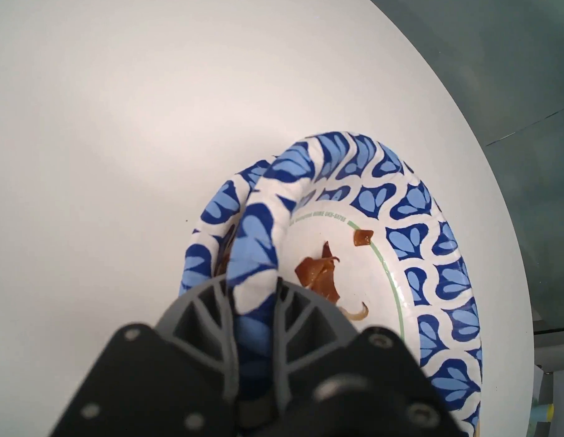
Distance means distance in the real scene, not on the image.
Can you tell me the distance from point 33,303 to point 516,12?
71.8 centimetres

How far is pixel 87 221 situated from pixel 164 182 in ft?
0.15

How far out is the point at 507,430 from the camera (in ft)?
0.97

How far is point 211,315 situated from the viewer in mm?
99

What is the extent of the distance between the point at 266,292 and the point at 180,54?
184 mm

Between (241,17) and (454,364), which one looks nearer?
(454,364)

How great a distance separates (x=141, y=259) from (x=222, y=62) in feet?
0.52

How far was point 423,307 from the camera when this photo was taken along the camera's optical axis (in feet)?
0.64

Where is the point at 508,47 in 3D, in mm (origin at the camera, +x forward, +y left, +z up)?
(486, -423, 306)

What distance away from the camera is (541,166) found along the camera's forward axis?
65.8 centimetres

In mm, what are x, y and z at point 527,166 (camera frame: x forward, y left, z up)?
(676, -591, 116)

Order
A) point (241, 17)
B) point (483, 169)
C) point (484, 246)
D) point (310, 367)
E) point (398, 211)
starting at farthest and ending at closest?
point (483, 169) > point (484, 246) > point (241, 17) > point (398, 211) > point (310, 367)

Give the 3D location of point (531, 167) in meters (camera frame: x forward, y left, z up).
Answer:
(0.672, -0.602, 0.115)

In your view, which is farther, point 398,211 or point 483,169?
point 483,169

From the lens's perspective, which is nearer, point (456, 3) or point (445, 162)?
point (445, 162)

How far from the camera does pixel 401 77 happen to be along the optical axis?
1.227 ft

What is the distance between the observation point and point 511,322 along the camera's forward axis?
350 mm

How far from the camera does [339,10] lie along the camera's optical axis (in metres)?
0.34

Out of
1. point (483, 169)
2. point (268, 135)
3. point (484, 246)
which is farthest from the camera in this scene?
point (483, 169)

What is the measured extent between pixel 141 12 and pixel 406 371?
0.26 metres

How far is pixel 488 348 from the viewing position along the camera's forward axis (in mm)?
304

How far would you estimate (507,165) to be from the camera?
0.69 m

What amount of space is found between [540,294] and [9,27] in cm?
160.4
